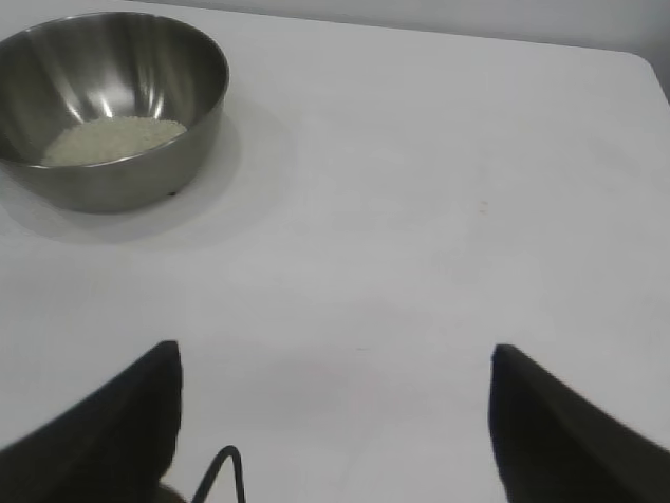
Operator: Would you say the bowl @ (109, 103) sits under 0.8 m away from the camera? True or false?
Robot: true
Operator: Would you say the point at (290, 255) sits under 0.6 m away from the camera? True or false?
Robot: true
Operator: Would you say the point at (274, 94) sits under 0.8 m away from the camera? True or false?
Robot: true
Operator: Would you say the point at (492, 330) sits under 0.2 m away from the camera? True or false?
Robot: false
